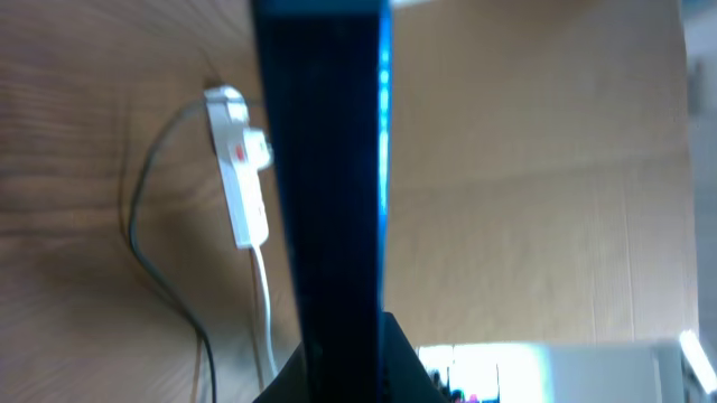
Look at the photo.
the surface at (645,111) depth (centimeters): 73.8
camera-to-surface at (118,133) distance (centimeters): 32.2
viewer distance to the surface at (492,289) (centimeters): 86.8
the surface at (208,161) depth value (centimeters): 45.3
